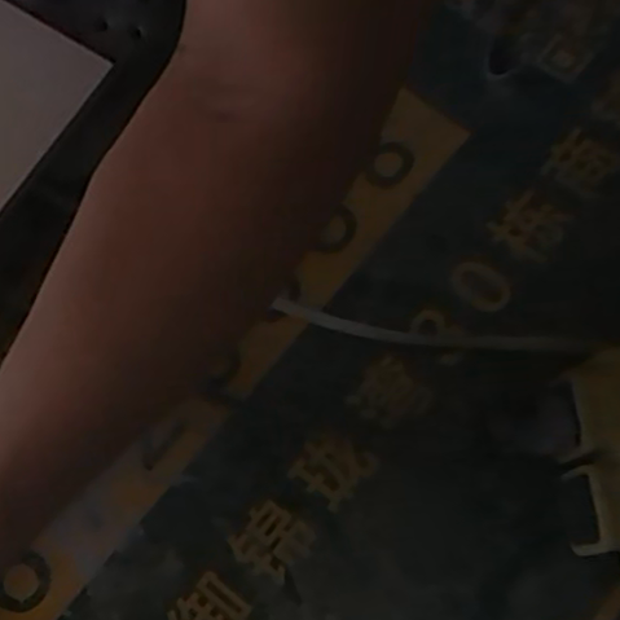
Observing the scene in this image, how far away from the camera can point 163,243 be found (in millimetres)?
273

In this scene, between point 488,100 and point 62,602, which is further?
point 488,100

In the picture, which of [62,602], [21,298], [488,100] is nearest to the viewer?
[62,602]

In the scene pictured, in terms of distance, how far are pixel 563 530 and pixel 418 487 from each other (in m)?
0.068

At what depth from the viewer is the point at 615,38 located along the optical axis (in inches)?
19.46

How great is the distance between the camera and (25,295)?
40.0 cm

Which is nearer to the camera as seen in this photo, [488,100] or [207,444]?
[207,444]

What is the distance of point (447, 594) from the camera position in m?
0.376

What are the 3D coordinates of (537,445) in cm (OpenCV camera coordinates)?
(10.6, 6.6, 38.9)

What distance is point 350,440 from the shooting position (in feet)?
1.315

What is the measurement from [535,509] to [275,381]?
139mm

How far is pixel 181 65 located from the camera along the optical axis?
0.924 ft

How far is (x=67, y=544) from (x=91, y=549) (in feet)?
0.039

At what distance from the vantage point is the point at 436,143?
46.0 cm

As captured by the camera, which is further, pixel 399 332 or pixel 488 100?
pixel 488 100

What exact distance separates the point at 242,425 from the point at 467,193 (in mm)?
173

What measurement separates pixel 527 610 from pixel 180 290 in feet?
0.747

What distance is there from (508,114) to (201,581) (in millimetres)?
298

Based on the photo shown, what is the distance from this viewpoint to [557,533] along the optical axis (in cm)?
38.5

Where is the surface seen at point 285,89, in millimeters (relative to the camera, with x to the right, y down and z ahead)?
(-9, -67, 266)

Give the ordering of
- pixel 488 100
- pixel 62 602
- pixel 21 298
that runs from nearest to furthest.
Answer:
pixel 62 602 → pixel 21 298 → pixel 488 100

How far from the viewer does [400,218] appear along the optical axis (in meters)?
0.456

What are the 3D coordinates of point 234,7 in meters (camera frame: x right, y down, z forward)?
(-0.024, -0.091, 0.262)
